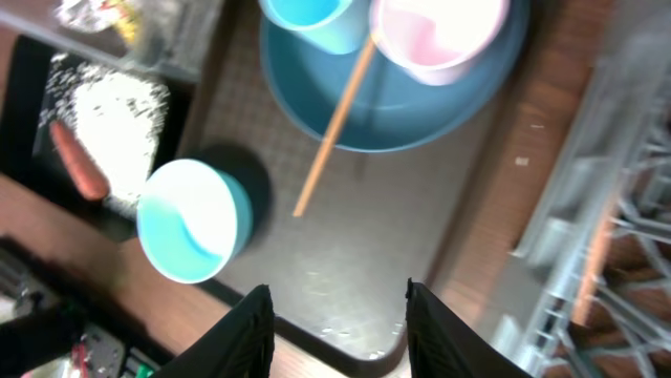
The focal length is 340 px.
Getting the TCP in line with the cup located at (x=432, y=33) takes six centimetres to the right and seven centimetres up.
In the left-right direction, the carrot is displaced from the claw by twenty-nine centimetres to the left.
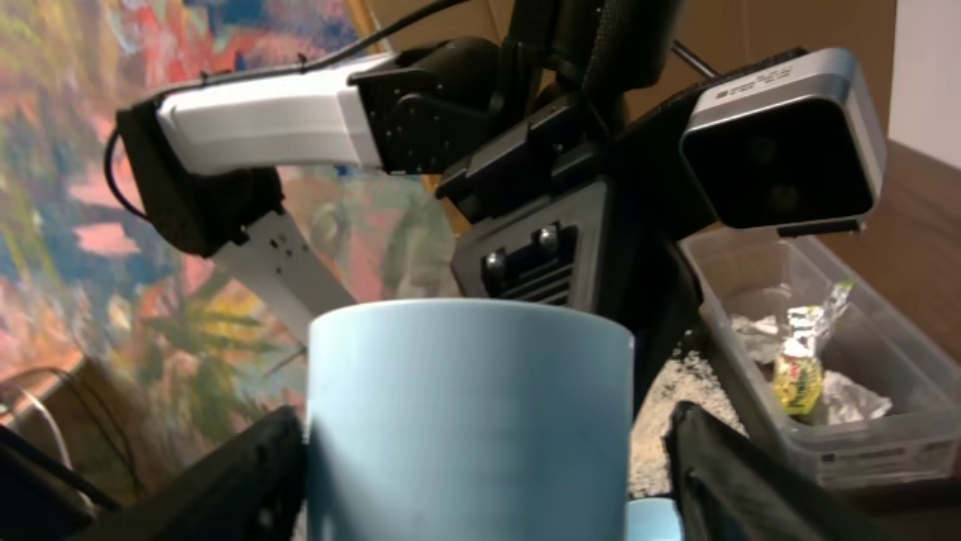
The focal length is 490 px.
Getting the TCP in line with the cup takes zero centimetres to the left and two centimetres up.
